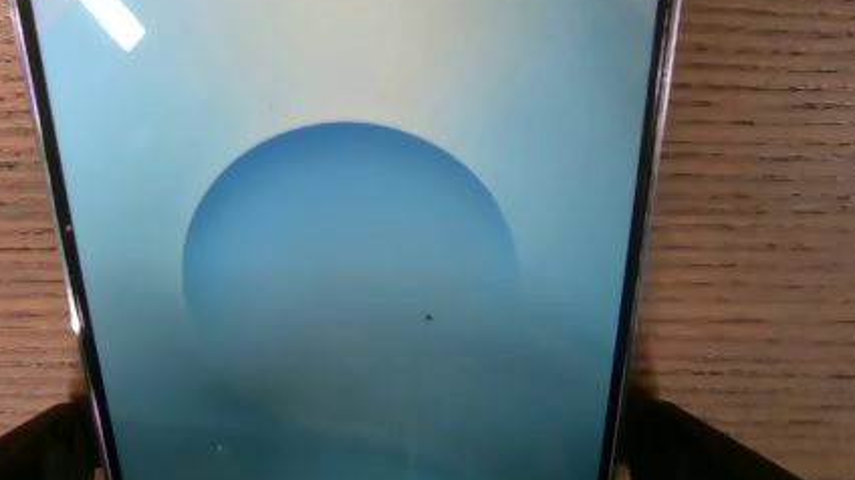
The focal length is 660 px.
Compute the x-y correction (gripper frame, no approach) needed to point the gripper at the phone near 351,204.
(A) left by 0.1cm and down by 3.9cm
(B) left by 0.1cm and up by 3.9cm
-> B
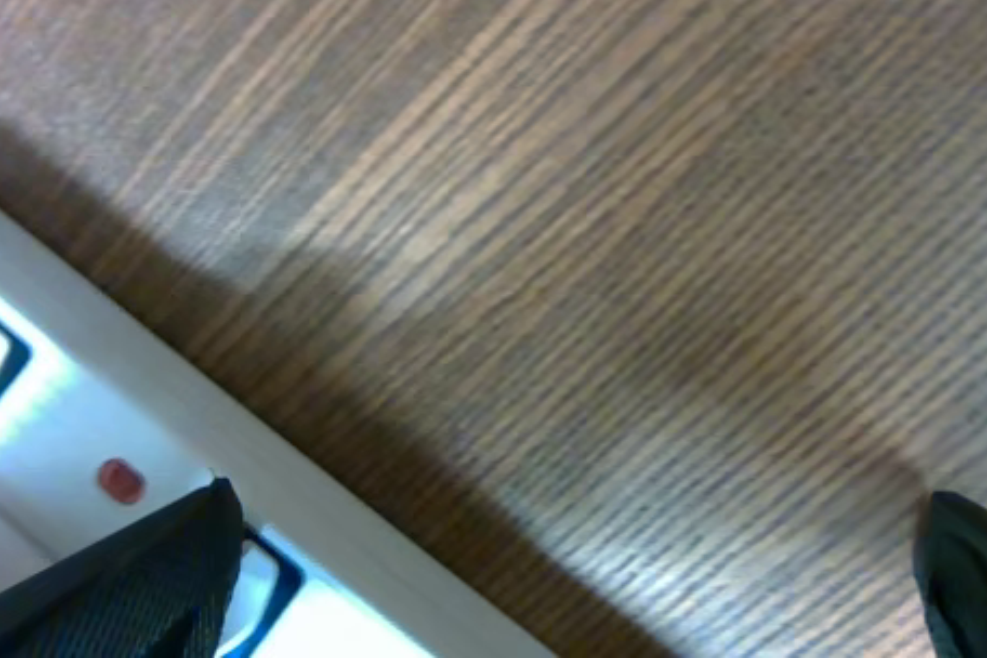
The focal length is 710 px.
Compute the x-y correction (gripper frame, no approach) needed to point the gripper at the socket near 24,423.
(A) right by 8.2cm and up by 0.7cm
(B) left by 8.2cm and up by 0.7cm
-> B
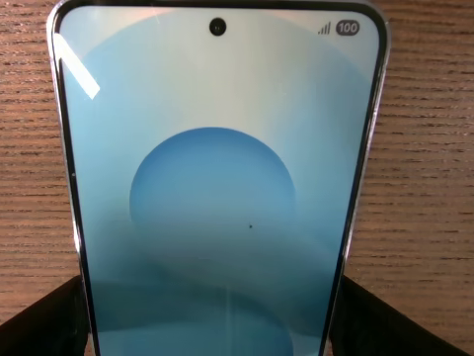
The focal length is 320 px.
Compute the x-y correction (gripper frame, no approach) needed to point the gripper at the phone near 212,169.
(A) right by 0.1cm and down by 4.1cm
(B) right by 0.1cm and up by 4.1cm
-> B
